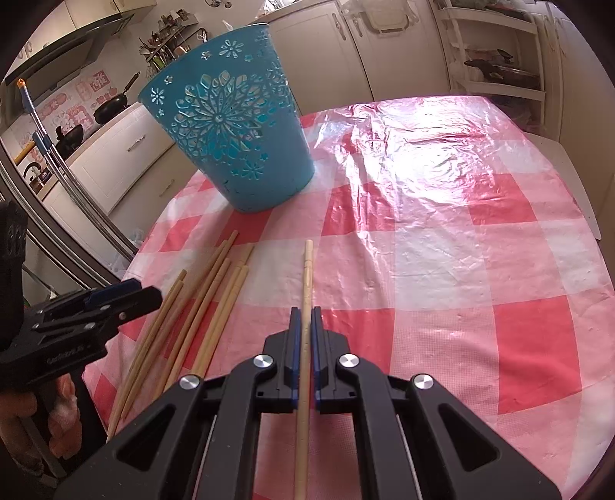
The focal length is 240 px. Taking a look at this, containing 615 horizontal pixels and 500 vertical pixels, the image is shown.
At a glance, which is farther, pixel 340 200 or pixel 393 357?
pixel 340 200

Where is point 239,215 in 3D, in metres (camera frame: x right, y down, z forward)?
(-0.070, -0.043, 0.235)

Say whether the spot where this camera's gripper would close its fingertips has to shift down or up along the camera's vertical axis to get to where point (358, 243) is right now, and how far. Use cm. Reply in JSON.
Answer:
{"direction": "up", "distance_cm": 4.6}

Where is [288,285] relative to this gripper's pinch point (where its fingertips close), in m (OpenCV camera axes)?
(-0.014, -0.018, 0.026)

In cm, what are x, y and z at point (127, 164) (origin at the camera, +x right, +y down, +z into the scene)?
(-91.5, -47.5, 87.3)

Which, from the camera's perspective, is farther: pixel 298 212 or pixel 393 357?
pixel 298 212

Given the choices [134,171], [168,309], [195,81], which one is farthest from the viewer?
[134,171]

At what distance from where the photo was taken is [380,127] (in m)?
0.24

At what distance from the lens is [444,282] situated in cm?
11.4

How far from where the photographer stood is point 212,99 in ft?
0.43

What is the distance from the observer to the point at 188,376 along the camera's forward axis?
6.5 cm

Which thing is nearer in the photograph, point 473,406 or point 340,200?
point 473,406

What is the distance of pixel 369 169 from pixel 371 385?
184 millimetres

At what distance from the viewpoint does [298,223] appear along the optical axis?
0.626 ft

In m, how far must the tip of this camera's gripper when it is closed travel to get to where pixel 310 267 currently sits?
0.04

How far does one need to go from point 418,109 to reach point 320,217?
22.6cm

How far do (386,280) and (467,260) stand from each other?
52 millimetres

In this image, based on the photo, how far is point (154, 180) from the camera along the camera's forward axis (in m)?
1.07

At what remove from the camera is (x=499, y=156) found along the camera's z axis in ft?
0.49

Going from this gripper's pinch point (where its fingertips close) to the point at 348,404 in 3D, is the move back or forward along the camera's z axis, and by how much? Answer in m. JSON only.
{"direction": "back", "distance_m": 0.063}

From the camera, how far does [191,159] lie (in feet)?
0.59

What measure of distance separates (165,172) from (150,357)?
1326 millimetres

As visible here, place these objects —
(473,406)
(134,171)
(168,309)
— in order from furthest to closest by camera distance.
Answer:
(134,171), (168,309), (473,406)

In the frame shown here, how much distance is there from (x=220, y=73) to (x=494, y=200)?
214mm

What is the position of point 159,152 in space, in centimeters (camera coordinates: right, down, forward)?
(-84.1, -59.7, 104.9)

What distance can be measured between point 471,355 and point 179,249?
279 mm

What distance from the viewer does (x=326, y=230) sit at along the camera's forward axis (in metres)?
0.17
